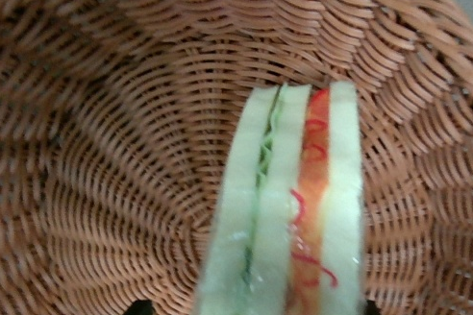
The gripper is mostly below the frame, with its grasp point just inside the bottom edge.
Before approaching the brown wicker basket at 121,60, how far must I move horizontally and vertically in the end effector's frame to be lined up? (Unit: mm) left: 69 mm / up: 111 mm
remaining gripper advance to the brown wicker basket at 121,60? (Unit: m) 0.041 m
